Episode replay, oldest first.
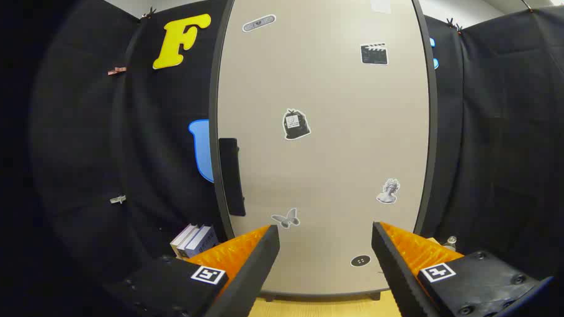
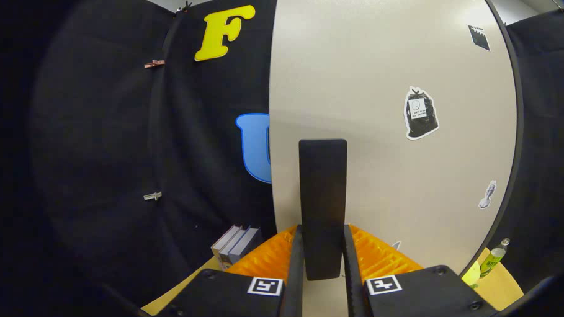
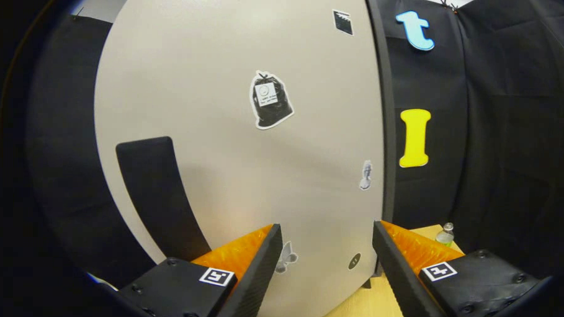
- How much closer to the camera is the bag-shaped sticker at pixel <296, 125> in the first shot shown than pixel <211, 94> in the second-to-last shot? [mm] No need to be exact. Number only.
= 405
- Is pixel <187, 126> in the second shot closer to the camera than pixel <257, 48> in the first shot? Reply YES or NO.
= NO
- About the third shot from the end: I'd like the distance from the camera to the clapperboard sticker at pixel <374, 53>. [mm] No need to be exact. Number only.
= 258
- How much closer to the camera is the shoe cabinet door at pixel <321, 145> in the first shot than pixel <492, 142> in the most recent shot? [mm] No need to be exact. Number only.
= 207
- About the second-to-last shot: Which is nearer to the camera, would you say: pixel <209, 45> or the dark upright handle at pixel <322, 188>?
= dark upright handle at pixel <322, 188>
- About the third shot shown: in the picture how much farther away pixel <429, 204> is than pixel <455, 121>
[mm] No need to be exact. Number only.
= 138
